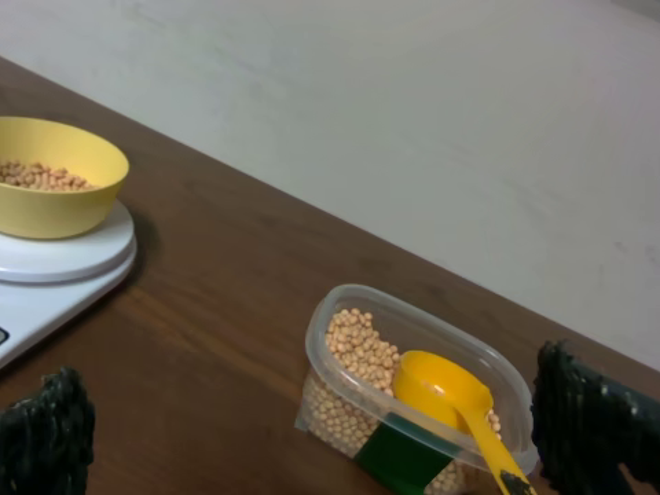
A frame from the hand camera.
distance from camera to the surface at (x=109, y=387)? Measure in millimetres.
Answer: 271 millimetres.
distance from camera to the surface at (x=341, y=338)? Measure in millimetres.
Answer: 308 millimetres.
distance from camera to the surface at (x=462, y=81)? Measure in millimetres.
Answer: 531 millimetres.
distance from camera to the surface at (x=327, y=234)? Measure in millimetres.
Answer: 572 millimetres.
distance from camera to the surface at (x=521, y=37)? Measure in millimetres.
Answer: 503 millimetres.
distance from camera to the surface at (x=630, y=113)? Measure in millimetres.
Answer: 513 millimetres.
